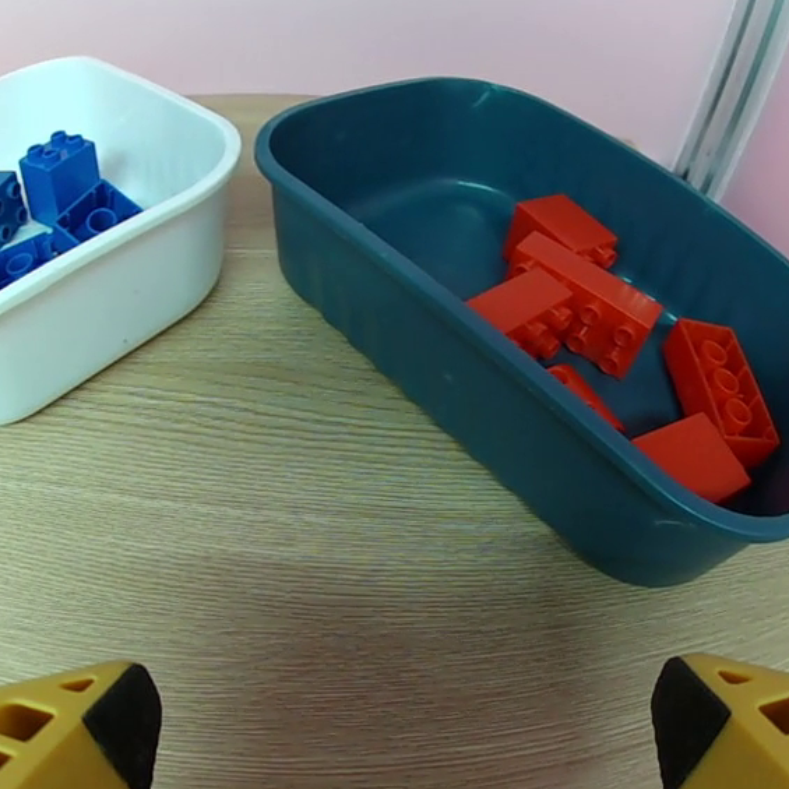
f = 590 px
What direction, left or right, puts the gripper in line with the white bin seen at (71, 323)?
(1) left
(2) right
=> (1)
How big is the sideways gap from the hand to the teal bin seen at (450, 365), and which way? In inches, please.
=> right by 0.5 in
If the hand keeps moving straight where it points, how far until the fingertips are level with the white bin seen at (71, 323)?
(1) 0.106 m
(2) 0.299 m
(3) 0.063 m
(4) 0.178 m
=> (1)
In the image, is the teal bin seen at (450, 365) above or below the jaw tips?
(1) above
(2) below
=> (1)
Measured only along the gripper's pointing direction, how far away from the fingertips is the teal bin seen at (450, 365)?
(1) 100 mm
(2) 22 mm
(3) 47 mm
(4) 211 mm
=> (1)
